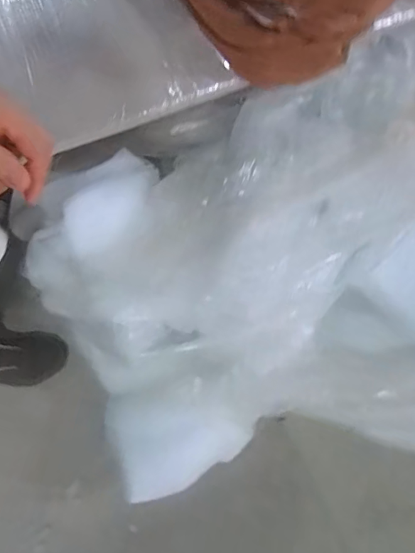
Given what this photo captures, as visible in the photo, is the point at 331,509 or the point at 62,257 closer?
the point at 62,257

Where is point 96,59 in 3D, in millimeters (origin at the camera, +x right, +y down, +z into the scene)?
(-148, -291, 546)

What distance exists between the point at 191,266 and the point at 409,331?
1.392 feet

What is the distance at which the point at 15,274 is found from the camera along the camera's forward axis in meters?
1.191

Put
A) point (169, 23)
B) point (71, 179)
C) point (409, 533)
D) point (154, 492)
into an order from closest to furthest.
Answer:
point (169, 23) → point (71, 179) → point (154, 492) → point (409, 533)

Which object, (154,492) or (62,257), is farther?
(154,492)

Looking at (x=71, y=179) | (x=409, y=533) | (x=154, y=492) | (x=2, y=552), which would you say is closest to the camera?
(x=71, y=179)

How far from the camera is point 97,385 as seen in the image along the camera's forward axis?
3.940 ft

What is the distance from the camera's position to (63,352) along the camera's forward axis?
1.156 metres

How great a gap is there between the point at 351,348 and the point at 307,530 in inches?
20.86

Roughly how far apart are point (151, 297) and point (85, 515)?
56.7 cm

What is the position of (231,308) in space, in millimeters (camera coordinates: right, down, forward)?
(30, 34, 841)

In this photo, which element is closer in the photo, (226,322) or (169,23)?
(169,23)

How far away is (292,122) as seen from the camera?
763 millimetres

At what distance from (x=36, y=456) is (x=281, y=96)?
0.954m

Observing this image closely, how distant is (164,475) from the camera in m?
1.003

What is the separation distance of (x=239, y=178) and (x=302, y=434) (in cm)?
82.3

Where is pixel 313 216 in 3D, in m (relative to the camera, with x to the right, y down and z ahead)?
(0.157, -0.107, 0.746)

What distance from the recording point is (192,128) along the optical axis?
0.876 m

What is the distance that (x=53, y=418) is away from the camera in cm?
117.7

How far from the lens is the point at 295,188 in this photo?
29.64 inches

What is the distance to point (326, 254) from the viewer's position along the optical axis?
77.8 cm

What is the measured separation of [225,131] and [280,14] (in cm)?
38.2
